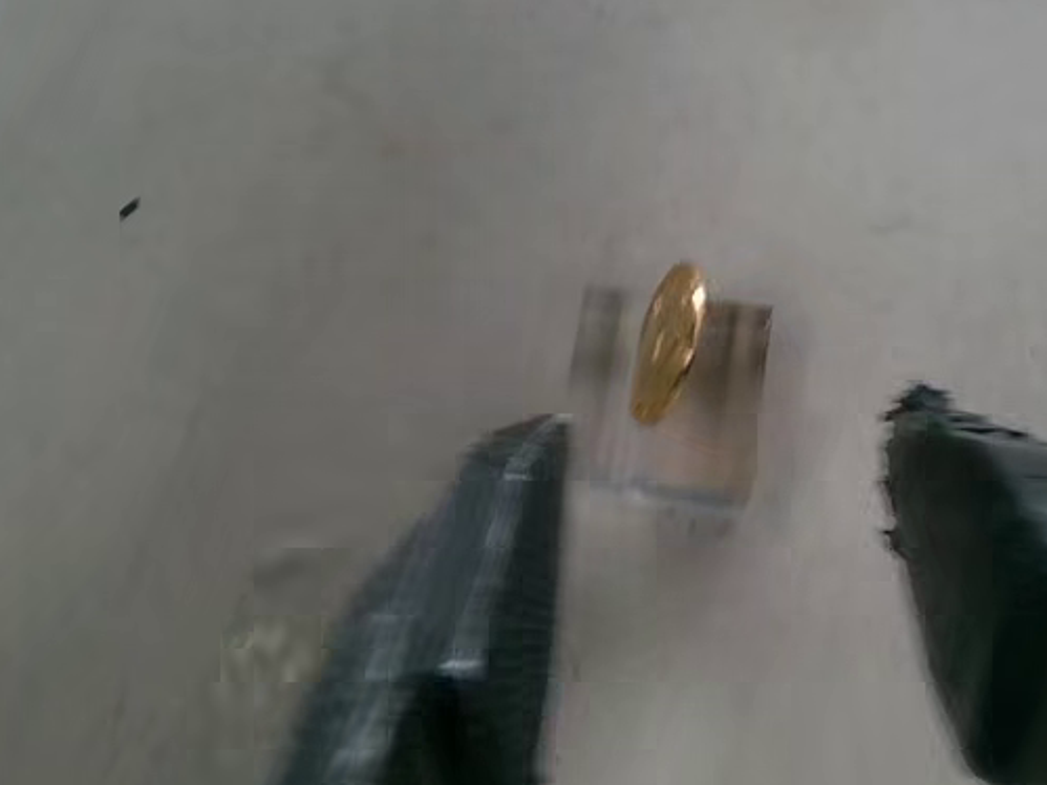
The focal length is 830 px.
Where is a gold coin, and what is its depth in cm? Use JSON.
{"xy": [672, 326], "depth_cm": 12.4}
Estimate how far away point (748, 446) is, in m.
0.133
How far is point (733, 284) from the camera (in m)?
0.145
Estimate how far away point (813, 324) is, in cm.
14.1
